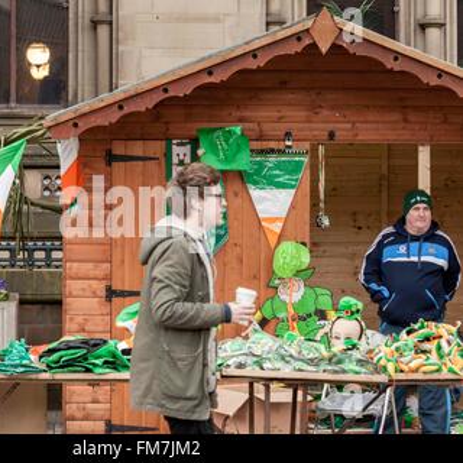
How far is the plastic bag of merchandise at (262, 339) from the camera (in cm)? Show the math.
Endpoints: (244, 331), (274, 352)
Physical size ≈ 23.8 cm
Apparent size = sqrt((274 - 244)^2 + (352 - 331)^2) = 37 px
Focal length ≈ 1750 px
Distance from the camera = focal length * physical size / apparent size = 1750 * 23.8 / 37 = 1125.7 cm
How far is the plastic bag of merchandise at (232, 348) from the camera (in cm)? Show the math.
Endpoints: (217, 350), (247, 344)
Physical size ≈ 19.7 cm
Apparent size = sqrt((247 - 217)^2 + (350 - 344)^2) = 31 px
Distance from the camera = focal length * physical size / apparent size = 1750 * 19.7 / 31 = 1112.1 cm
